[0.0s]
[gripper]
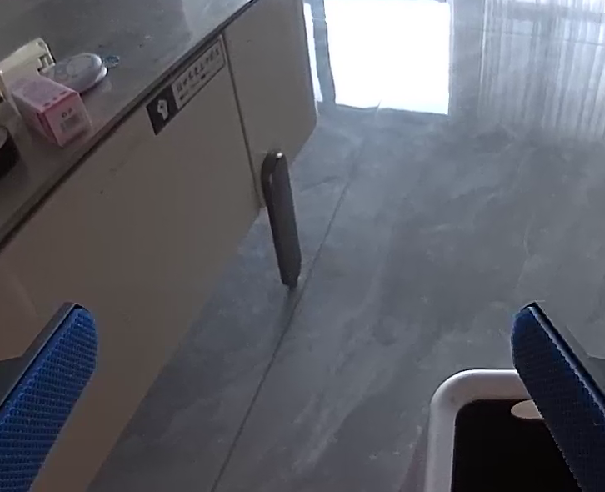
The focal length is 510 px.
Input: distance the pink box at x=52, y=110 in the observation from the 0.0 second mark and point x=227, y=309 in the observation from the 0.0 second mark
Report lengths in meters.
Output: 0.463 metres
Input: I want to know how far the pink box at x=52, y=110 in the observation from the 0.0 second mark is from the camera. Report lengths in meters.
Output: 0.290 metres
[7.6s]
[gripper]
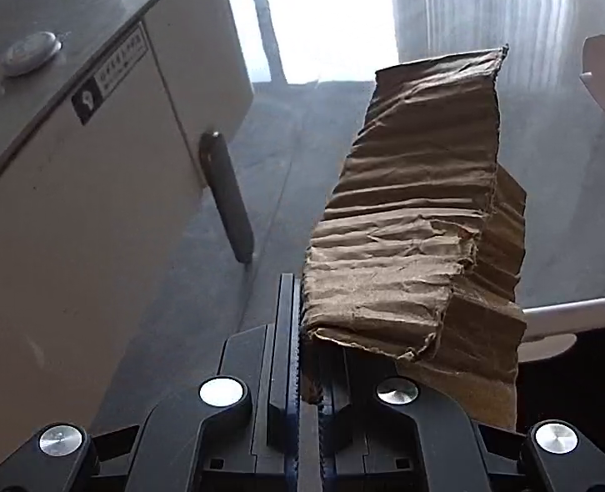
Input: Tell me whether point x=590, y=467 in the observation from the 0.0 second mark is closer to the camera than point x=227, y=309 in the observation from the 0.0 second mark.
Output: yes
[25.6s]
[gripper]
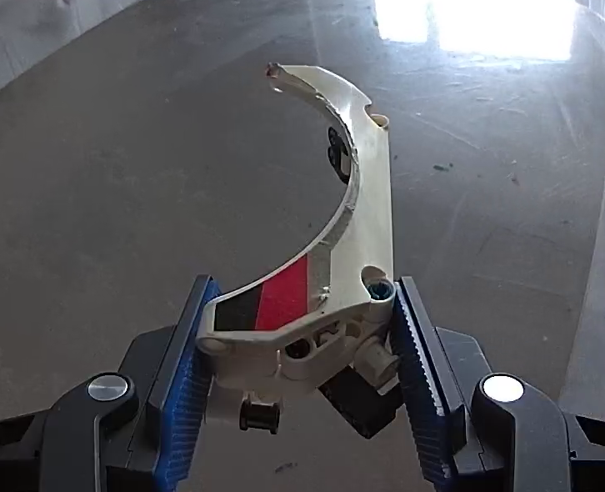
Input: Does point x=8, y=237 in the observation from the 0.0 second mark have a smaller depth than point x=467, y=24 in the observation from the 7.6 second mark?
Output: yes
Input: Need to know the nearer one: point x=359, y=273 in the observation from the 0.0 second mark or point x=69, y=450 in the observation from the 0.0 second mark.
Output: point x=69, y=450 in the observation from the 0.0 second mark
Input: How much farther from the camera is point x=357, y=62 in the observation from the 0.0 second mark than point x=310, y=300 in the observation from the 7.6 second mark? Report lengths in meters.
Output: 1.069 metres
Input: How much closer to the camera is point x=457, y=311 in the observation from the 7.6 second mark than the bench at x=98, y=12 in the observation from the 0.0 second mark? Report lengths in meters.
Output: 0.398 metres
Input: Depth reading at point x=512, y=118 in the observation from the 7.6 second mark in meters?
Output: 0.839 metres
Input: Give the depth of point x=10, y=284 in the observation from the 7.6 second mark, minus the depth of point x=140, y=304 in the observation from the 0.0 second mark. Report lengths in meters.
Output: -0.099 metres
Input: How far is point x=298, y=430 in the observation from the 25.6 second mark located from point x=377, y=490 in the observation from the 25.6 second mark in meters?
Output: 0.043 metres
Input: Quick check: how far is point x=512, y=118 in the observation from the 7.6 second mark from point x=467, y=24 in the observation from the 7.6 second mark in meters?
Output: 0.383 metres
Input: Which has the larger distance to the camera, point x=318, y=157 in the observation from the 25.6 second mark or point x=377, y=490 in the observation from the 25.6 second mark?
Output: point x=318, y=157 in the observation from the 25.6 second mark
